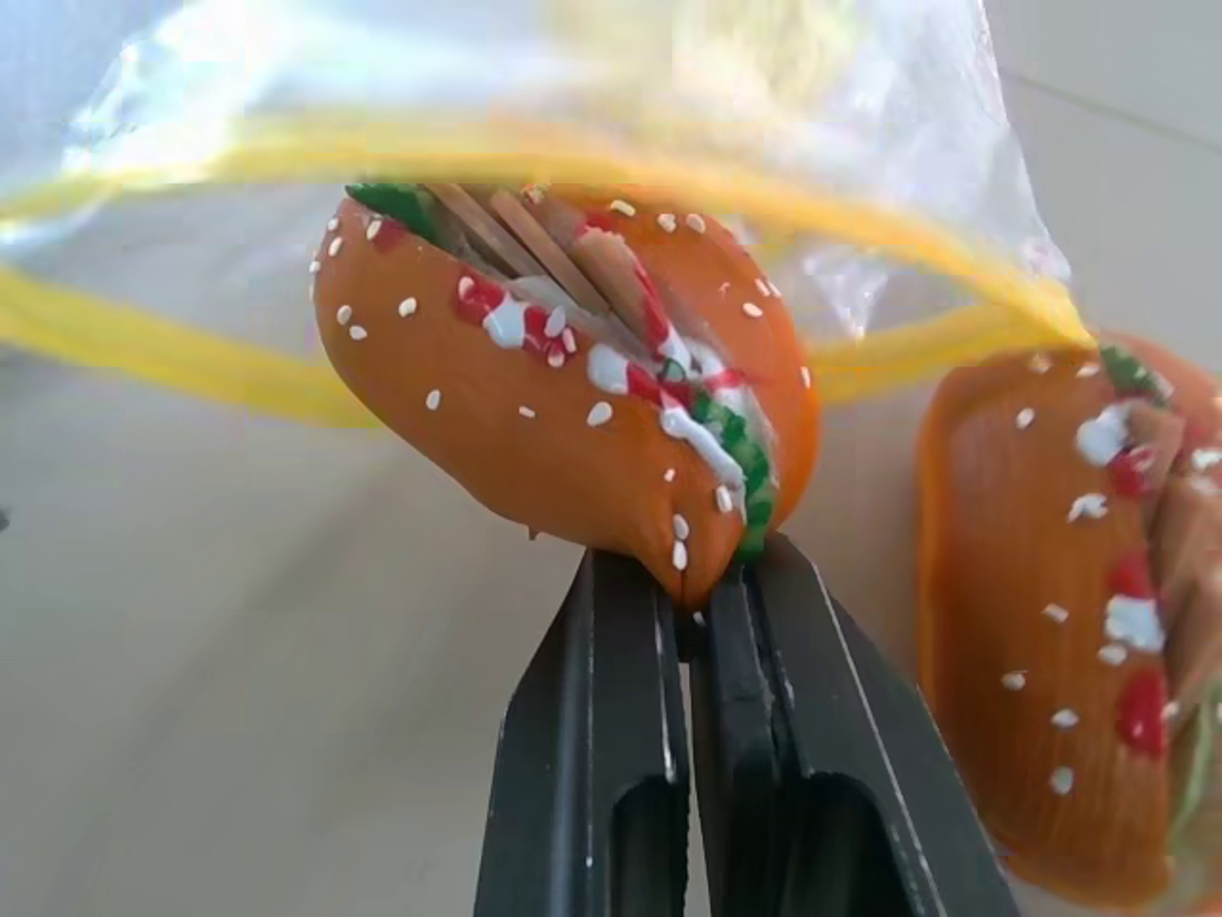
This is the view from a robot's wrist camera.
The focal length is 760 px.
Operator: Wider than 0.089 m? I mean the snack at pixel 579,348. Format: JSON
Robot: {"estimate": false}
